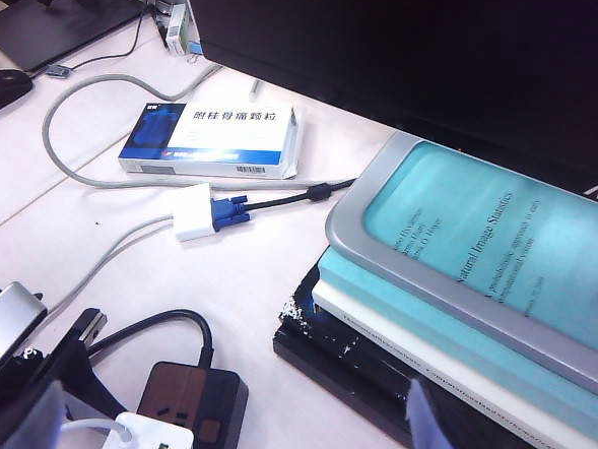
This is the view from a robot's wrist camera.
From the camera's view, which way, left or right, would the charger need to slide to meet the gripper? right
Is the strip of image to the left of the charger wider than the strip to its right? no
